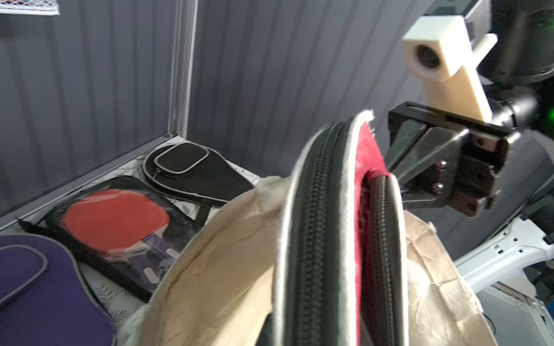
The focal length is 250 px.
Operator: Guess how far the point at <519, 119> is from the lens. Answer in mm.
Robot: approx. 195mm
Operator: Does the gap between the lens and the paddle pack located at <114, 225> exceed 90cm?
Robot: no
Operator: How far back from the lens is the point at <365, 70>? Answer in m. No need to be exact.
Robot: approx. 0.60m
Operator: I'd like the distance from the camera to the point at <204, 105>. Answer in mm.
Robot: approx. 811mm
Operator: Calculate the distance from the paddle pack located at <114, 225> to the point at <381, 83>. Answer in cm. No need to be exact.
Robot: approx. 64cm
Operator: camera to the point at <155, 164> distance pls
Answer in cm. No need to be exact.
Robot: approx. 65cm
